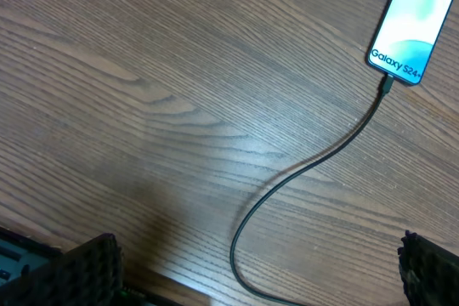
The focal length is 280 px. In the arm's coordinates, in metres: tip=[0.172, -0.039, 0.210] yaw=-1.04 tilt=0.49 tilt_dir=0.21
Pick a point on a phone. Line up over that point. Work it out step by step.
Phone: pixel (410, 29)
Going straight down, the gripper lands at: (219, 184)
Gap right in the image: about 0.230 m
Gap up in the image: about 0.190 m
Image right, in the arm's axes = (cos(yaw), sin(yaw)) = (cos(-1.04), sin(-1.04)) = (0.506, -0.862)
Image up, in the arm's axes = (-sin(yaw), cos(yaw)) = (0.862, 0.506)
Move = gap right * image right + gap up * image up = 0.230 * (0.506, -0.862) + 0.190 * (0.862, 0.506) = (0.280, -0.102) m
Target = tip + move = (0.172, -0.039) + (0.280, -0.102) = (0.452, -0.141) m
Length of the move = sqrt(0.280^2 + (-0.102)^2) = 0.298 m
Lined up before the move (within 0.02 m)? 0.298 >= 0.02, so no
